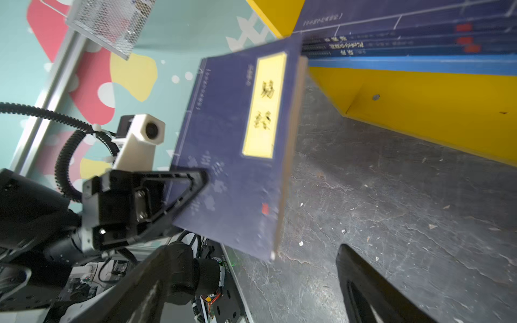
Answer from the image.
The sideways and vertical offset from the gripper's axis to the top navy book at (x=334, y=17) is 7.7cm to the right and 11.9cm up.
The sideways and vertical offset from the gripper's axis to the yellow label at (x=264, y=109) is 1.2cm to the right and 4.7cm up.
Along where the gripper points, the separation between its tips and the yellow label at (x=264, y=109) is 10.8cm.
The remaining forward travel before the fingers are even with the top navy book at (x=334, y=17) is 13.9cm.
